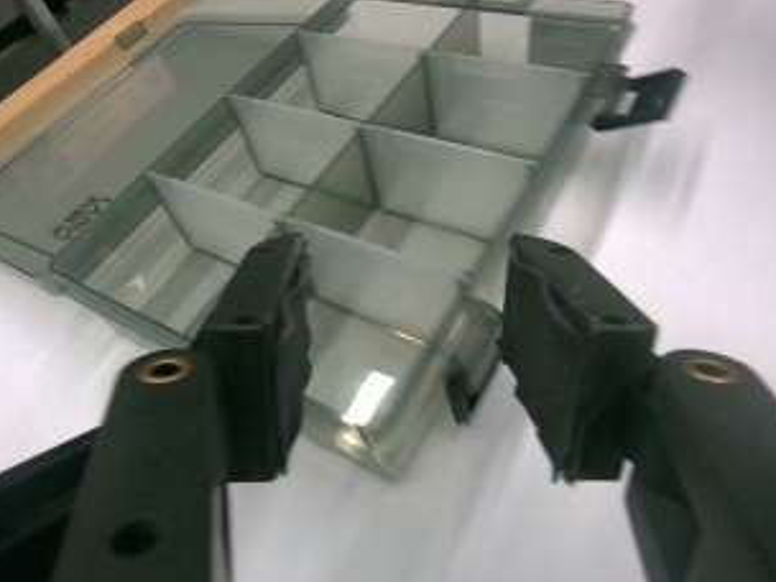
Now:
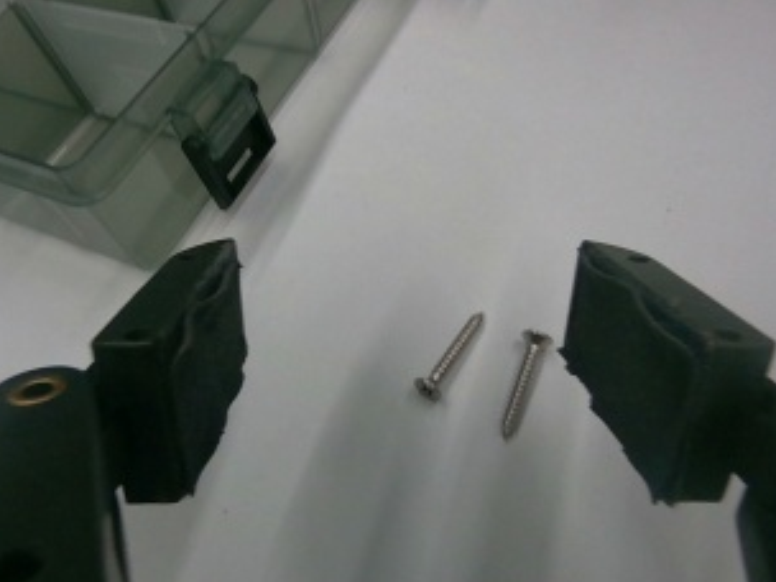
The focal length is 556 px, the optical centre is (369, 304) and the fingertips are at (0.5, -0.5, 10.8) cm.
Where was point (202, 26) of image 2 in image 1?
[469, 273]
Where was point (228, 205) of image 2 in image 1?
[464, 418]
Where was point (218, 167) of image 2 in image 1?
[467, 391]
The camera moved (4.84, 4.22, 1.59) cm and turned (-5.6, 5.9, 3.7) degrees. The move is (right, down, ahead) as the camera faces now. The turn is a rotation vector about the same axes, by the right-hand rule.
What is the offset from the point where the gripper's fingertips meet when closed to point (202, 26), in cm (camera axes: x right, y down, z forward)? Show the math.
Match in image 1: (469, 273)
Lens distortion: small
Corrected for the turn = (469, 273) rotated by (5.6, -5.9, -3.7) degrees = (408, 214)
Disparity in x = 408 - 202 = 206 px
Pixels from centre = 408 - 369 = 39 px
Depth = (focal length * move right - pixels from centre * move ahead) / disparity = (556 * 4.84 - 39 * 1.59) / 206 = (2691.04 - 62.01) / 206 = 2629.03 / 206 = 12.8 cm
Right of the camera = (x - centre x) * depth / focal length = (202 - 369) * 12.8 / 556 = -3.8 cm
Down from the camera = (y - centre y) * depth / focal length = (26 - 304) * 12.8 / 556 = -6.4 cm
Offset = (right, down, depth) - fingertips = (-3.8, -6.4, 12.8) - (0.5, -0.5, 10.8) = (-4.3, -5.9, 2.0) cm
Between the fingers? no
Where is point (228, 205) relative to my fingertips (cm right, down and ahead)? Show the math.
Match in image 1: (464, 418)
Lens distortion: small
Corrected for the turn = (464, 418) rotated by (5.6, -5.9, -3.7) degrees = (410, 357)
Disparity in x = 410 - 228 = 182 px
Pixels from centre = 410 - 369 = 41 px
Depth = (focal length * move right - pixels from centre * move ahead) / disparity = (556 * 4.84 - 41 * 1.59) / 182 = (2691.04 - 65.19) / 182 = 2625.85 / 182 = 14.4 cm
Right of the camera = (x - centre x) * depth / focal length = (228 - 369) * 14.4 / 556 = -3.7 cm
Down from the camera = (y - centre y) * depth / focal length = (205 - 304) * 14.4 / 556 = -2.6 cm
Offset = (right, down, depth) - fingertips = (-3.7, -2.6, 14.4) - (0.5, -0.5, 10.8) = (-4.2, -2.1, 3.6) cm
Between the fingers? no
